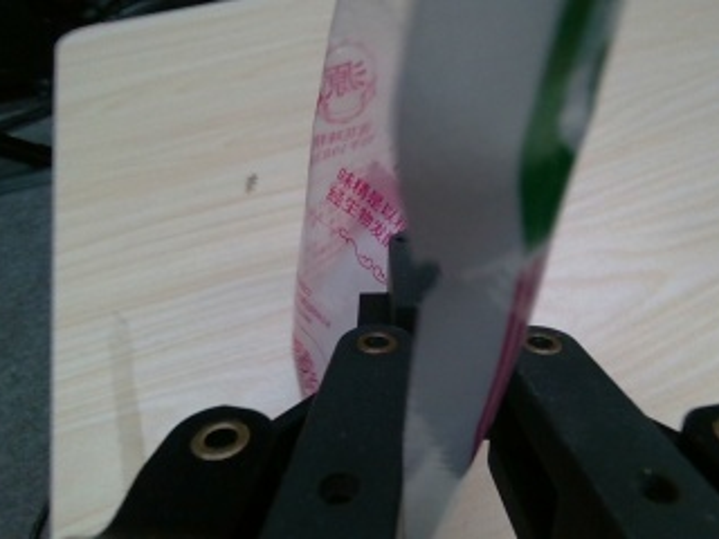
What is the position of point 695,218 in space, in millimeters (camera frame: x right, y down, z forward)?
(192, -29, 263)

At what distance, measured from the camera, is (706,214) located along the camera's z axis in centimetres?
26.4

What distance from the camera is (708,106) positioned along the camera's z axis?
31.6cm

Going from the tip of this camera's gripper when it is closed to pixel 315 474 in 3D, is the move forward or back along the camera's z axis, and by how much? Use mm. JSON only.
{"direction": "back", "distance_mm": 59}

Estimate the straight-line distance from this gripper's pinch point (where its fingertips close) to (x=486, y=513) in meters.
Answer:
0.120

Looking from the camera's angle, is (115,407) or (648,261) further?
(648,261)

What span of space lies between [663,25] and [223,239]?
38.0 centimetres

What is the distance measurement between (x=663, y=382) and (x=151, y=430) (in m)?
0.230

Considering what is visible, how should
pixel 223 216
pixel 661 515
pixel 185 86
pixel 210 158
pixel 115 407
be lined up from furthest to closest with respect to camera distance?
pixel 185 86 → pixel 210 158 → pixel 223 216 → pixel 115 407 → pixel 661 515

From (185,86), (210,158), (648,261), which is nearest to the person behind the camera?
(648,261)

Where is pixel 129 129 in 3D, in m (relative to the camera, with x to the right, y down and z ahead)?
(-0.151, -0.093, 0.332)

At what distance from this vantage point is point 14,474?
2.989 ft

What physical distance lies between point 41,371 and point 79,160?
87.5cm

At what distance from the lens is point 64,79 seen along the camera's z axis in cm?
37.0

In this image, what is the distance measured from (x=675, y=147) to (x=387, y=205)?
0.923 feet

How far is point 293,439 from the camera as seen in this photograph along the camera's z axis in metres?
0.067

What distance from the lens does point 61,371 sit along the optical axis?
0.237 meters

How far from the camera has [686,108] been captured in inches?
12.39

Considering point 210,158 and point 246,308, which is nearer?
point 246,308

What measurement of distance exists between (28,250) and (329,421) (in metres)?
1.359

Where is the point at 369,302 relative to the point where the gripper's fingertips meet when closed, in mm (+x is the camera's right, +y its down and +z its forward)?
(-16, -1, -13)

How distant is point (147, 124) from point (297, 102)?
0.329 feet

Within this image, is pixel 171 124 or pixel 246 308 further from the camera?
pixel 171 124

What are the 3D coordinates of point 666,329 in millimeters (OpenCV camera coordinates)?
(150, 29, 227)

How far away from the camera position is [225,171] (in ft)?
1.000

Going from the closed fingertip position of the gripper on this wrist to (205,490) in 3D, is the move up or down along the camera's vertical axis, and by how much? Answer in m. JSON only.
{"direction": "down", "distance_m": 0.017}

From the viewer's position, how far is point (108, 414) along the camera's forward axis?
0.731ft
